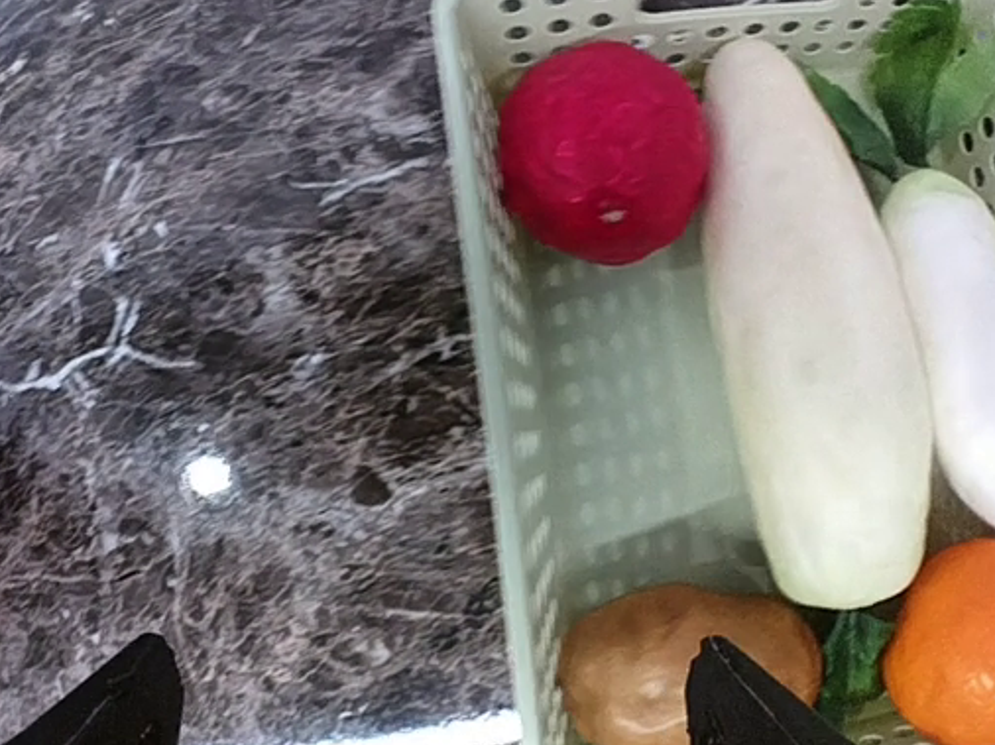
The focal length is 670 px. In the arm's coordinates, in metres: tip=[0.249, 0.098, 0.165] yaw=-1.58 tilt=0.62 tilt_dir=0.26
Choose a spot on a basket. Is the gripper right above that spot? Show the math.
Basket: pixel (614, 464)
Going straight down, the gripper lands at: (489, 582)
Error right in the image ≈ 0.038 m
Error up in the image ≈ 0.026 m
Image right, in the arm's axes = (cos(yaw), sin(yaw)) = (cos(-1.58), sin(-1.58)) = (-0.009, -1.000)
Image up, in the arm's axes = (-sin(yaw), cos(yaw)) = (1.000, -0.009)
Move = error right · image right + error up · image up = 0.038 · (-0.009, -1.000) + 0.026 · (1.000, -0.009) = (0.026, -0.038) m
New position = tip + move = (0.249, 0.098) + (0.026, -0.038) = (0.275, 0.060) m
Distance to move = √(0.026² + (-0.038)²) = 0.046 m
Lined up (within 0.02 m)? 0.046 ≥ 0.02, so no
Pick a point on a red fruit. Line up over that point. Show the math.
Red fruit: pixel (600, 126)
Going straight down, the gripper lands at: (489, 582)
Error right in the image ≈ 0.034 m
Error up in the image ≈ 0.123 m
Image right, in the arm's axes = (cos(yaw), sin(yaw)) = (cos(-1.58), sin(-1.58)) = (-0.009, -1.000)
Image up, in the arm's axes = (-sin(yaw), cos(yaw)) = (1.000, -0.009)
Move = error right · image right + error up · image up = 0.034 · (-0.009, -1.000) + 0.123 · (1.000, -0.009) = (0.123, -0.035) m
New position = tip + move = (0.249, 0.098) + (0.123, -0.035) = (0.372, 0.063) m
Distance to move = √(0.123² + (-0.035)²) = 0.128 m
Lined up before moving (within 0.02 m)? 0.128 ≥ 0.02, so no
